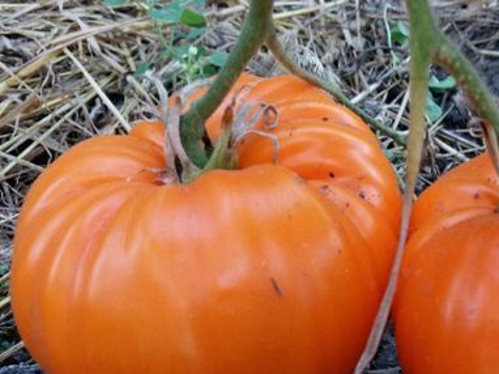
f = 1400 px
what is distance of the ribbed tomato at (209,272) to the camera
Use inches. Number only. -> 14.0
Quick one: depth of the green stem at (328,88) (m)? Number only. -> 0.443
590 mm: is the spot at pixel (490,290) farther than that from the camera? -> No.
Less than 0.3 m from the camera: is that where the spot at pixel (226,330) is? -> No.
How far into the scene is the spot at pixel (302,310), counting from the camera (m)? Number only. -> 0.363
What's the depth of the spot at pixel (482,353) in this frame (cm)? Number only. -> 34.8
